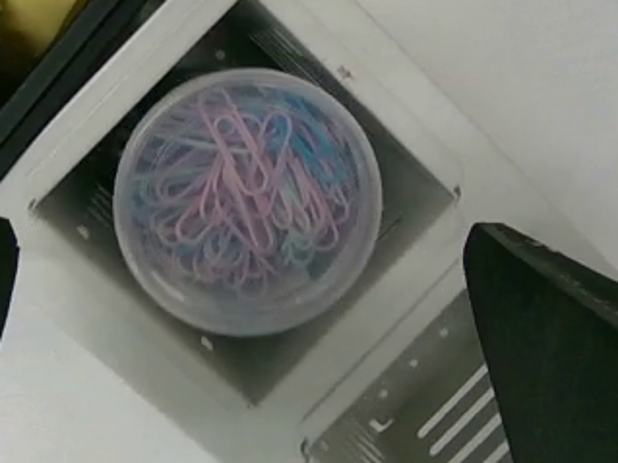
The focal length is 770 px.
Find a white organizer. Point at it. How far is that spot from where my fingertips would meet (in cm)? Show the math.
Where the fingertips would meet: at (235, 237), depth ≈ 14.9 cm
White organizer: at (398, 434), depth ≈ 29.4 cm
Forward = object depth − fingertip depth = 29.4 − 14.9 = 14.5 cm
Right of the fingertips ≈ 6.3 cm
Down from the fingertips ≈ 9.7 cm
Straight-line distance = √(forward² + right² + down²) = √(14.5² + 6.3² + 9.7²) = 18.5 cm
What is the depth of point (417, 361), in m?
0.305
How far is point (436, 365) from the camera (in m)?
0.307
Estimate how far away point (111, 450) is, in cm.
32.0
